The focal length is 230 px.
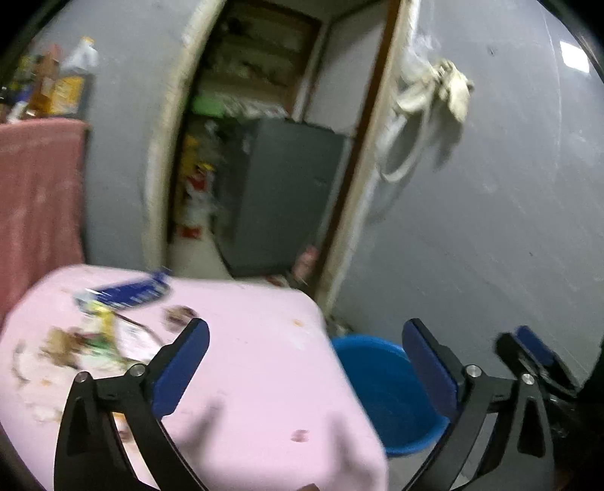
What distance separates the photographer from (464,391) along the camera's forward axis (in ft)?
0.176

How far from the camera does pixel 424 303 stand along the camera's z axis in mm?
711

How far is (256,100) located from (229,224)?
45.14 inches

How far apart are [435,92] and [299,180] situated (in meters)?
0.742

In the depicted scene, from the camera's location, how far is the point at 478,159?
0.520 metres

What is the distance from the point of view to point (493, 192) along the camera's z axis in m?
0.490

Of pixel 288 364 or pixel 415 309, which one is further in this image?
pixel 415 309

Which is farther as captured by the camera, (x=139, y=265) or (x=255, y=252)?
(x=255, y=252)

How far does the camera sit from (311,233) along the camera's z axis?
50.33 inches

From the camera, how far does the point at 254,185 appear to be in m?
0.988

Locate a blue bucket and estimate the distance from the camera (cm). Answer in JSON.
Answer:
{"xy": [381, 389], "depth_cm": 43.4}

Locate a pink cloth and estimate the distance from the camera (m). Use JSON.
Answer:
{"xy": [245, 370], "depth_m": 0.209}

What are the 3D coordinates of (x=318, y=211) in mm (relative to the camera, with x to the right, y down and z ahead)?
(81, -228, 1232)

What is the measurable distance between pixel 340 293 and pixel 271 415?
35.06 inches

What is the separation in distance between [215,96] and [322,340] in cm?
185.6

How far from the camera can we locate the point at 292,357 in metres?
0.240

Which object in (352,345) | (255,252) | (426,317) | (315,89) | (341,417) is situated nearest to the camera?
(341,417)

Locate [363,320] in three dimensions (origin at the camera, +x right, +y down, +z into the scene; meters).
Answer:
(0.265, 0.295, 0.971)

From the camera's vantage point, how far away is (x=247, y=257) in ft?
3.811

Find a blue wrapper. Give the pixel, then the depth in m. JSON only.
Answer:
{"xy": [128, 293], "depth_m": 0.238}
